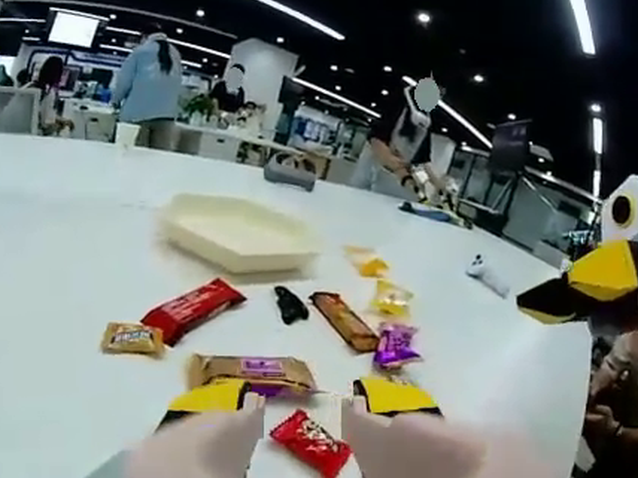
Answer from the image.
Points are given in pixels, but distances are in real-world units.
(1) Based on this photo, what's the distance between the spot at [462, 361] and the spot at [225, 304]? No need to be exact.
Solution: Around 25 cm.
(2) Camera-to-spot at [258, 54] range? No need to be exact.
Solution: Around 495 cm.
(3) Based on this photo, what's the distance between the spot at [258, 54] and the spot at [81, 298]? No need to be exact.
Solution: Around 592 cm.
